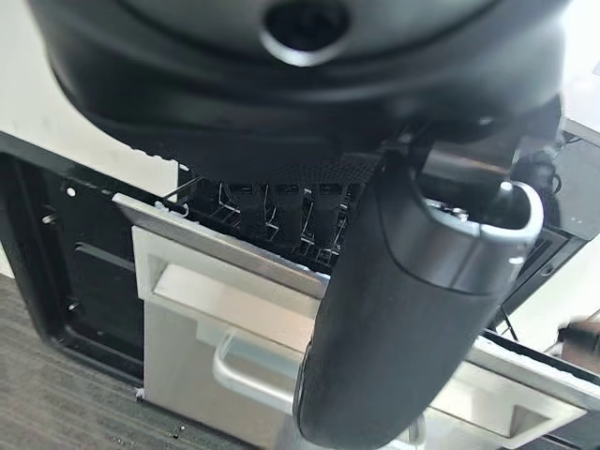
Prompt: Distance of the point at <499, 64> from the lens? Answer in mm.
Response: 47

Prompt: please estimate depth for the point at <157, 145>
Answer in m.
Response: 0.065

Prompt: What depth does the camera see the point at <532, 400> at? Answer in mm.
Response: 182

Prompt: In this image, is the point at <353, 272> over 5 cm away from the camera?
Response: Yep

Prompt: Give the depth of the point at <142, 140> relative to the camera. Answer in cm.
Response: 6.3

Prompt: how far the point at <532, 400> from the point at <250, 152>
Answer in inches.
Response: 9.1

